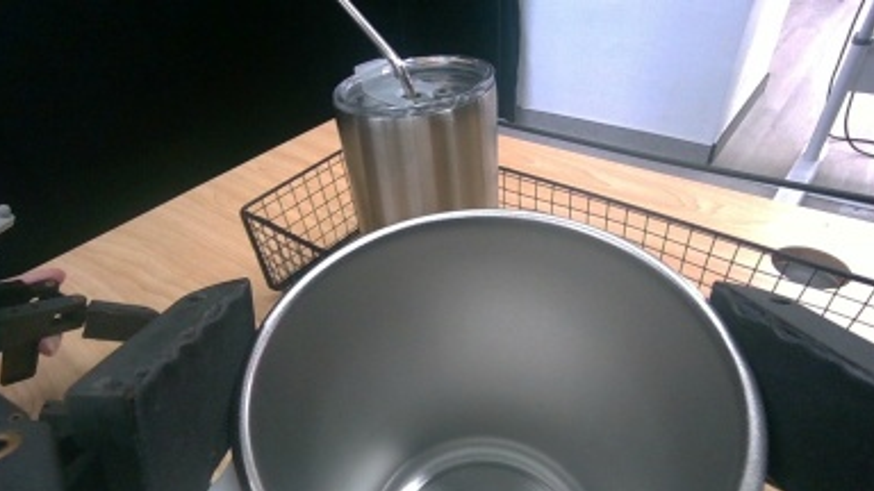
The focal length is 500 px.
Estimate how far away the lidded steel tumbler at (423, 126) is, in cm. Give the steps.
True size ≈ 8.0 cm
Edge pixels: (342, 142), (494, 113)
Size in the image = √((494 - 342)² + (142 - 113)²) = 155 px
Distance = focal length · true size / size in the image = 500 · 8.0 / 155 = 25.8 cm
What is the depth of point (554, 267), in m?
0.10
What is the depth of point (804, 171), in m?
1.51
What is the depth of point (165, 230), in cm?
48.4
